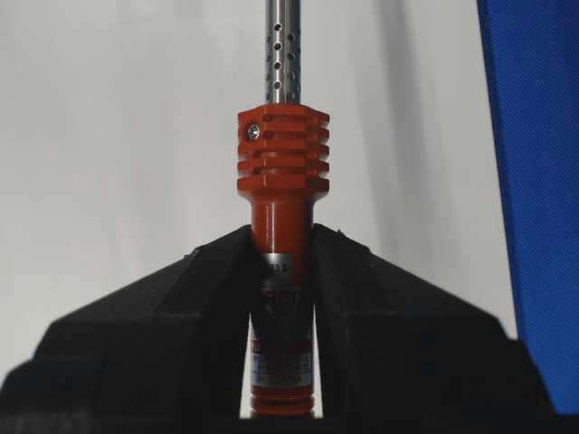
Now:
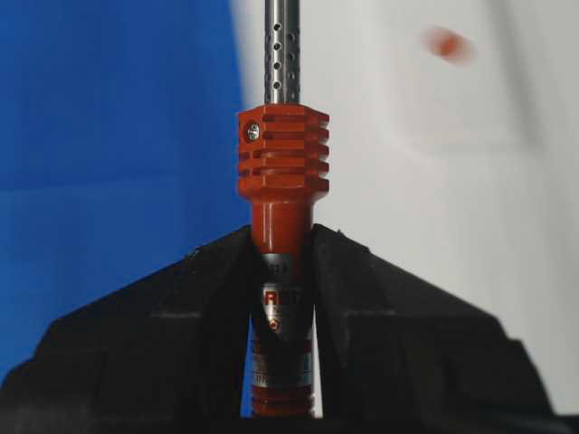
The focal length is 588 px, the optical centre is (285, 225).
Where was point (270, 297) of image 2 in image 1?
moved
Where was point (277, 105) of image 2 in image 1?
moved
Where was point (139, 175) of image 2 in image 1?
out of view
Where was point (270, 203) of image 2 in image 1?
moved
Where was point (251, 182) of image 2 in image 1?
moved
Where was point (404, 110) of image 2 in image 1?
out of view
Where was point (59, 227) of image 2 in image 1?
out of view
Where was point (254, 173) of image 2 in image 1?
moved
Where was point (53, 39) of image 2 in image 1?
out of view
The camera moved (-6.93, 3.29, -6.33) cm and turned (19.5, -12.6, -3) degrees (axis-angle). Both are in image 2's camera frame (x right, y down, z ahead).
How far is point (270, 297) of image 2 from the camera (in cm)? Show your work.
Match in image 1: it moved, so can't triangulate
Depth by eye ≈ 14.6 cm
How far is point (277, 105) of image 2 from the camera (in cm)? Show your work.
Match in image 1: it moved, so can't triangulate
Depth by eye ≈ 14.8 cm
